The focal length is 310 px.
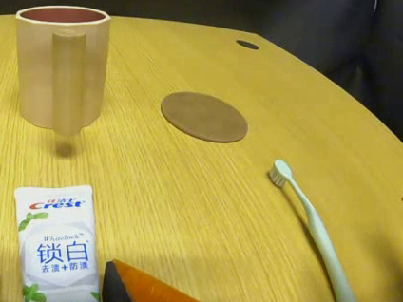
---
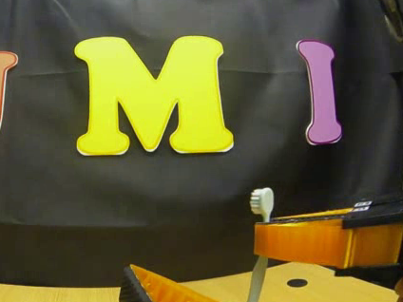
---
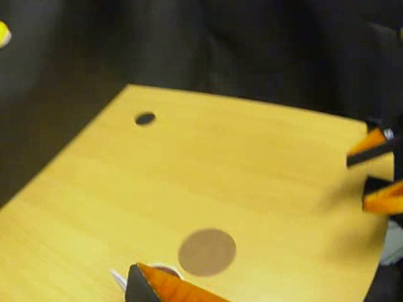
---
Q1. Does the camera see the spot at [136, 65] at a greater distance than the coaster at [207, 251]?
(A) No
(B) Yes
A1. B

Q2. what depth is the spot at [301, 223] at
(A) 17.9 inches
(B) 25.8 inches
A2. A

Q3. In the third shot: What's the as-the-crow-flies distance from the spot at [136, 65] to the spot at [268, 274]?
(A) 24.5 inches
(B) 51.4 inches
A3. A

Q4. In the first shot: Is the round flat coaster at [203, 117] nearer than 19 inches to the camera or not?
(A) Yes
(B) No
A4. A

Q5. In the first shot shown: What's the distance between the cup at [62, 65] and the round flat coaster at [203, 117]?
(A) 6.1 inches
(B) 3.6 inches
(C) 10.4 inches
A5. A

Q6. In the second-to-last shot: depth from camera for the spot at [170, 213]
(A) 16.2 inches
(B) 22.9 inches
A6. B

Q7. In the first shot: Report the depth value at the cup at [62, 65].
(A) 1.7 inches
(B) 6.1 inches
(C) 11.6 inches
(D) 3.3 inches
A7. B

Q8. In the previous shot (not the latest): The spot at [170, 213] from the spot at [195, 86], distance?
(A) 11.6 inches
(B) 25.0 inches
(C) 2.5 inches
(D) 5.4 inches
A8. A

